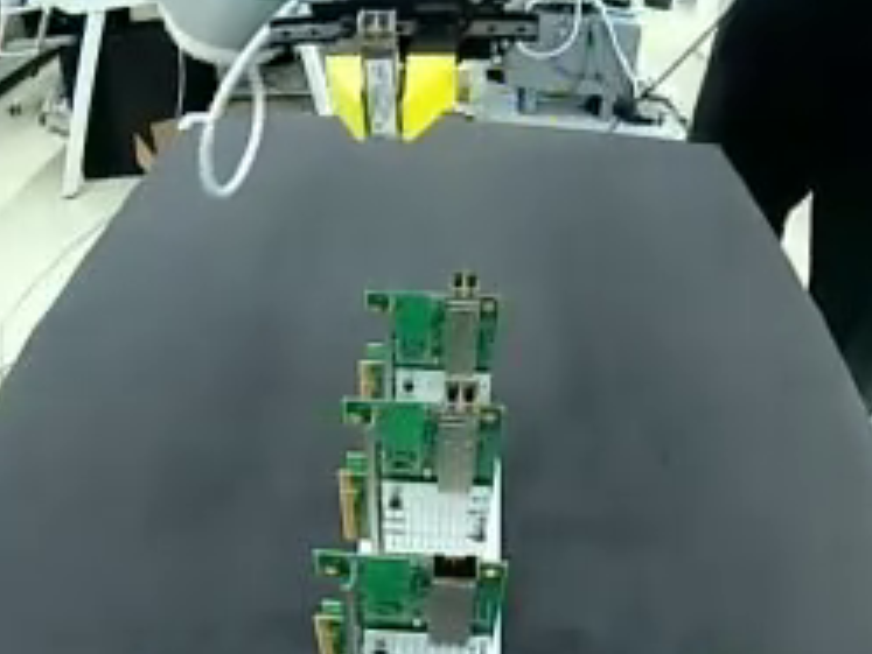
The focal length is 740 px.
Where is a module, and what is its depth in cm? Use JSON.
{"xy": [411, 624], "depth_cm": 25.9}
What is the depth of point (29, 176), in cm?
240.8
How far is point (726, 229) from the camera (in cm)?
68.8
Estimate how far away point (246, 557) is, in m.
0.410
